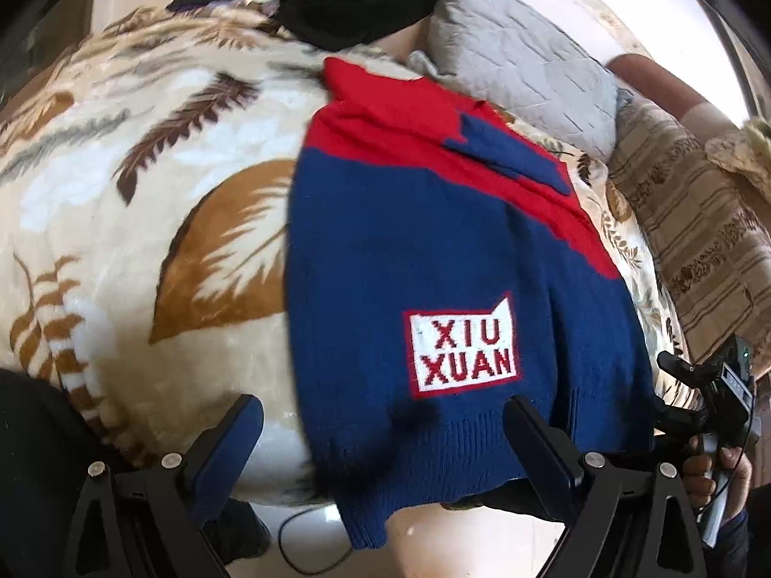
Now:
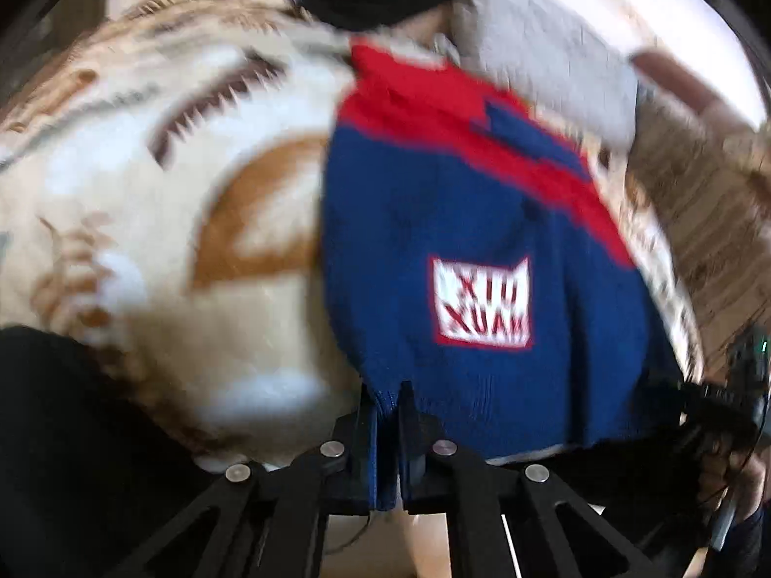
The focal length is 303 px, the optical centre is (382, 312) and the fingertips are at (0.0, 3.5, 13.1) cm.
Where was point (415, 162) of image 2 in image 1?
[386, 190]
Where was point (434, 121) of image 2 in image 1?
[407, 144]
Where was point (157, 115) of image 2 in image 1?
[125, 144]
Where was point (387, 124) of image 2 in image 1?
[360, 149]
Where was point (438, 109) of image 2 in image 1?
[412, 130]
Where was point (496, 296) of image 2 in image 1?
[476, 336]
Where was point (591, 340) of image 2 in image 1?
[576, 364]
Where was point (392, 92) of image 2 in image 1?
[366, 114]
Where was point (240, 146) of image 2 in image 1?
[205, 176]
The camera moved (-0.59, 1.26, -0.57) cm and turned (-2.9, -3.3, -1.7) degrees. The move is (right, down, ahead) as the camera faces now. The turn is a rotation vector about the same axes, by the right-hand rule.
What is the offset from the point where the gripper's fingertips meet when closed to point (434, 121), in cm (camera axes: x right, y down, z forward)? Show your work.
In image 1: (407, 144)
Lens distortion: too large to triangulate
Depth ≈ 23.6 cm
Right of the camera ≈ 4.9 cm
Down from the camera ≈ -17.6 cm
From the fingertips = (right, down, depth) - fingertips = (4.9, -17.6, 23.6) - (0.0, 3.5, 13.1) = (4.9, -21.1, 10.5) cm
If I closed now, would that point be between the fingertips? no
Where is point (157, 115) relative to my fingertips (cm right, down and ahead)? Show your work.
In image 1: (125, 144)
Lens distortion: too large to triangulate
Depth ≈ 14.0 cm
Right of the camera ≈ -16.6 cm
Down from the camera ≈ -14.5 cm
From the fingertips = (right, down, depth) - fingertips = (-16.6, -14.5, 14.0) - (0.0, 3.5, 13.1) = (-16.6, -18.0, 0.9) cm
If I closed now, would that point be between the fingertips? no
